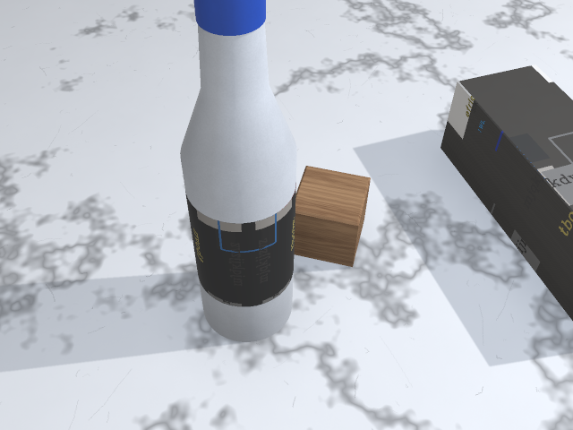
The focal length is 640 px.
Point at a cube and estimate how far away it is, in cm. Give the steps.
Pixel: (329, 215)
Edge pixels: (319, 259), (337, 171)
Apparent span = sqrt((337 - 319)^2 + (259 - 171)^2) = 90 px
True span: about 6.3 cm
Distance = focal length * true span / apparent span = 640 * 6.3 / 90 = 44.8 cm
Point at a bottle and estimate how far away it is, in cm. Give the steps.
Pixel: (240, 176)
Edge pixels: (183, 171), (295, 171)
Apparent span = 295 - 183 = 112 px
True span: about 5.6 cm
Distance = focal length * true span / apparent span = 640 * 5.6 / 112 = 32.0 cm
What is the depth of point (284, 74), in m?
0.606
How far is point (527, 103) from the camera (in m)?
0.468
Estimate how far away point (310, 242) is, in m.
0.442
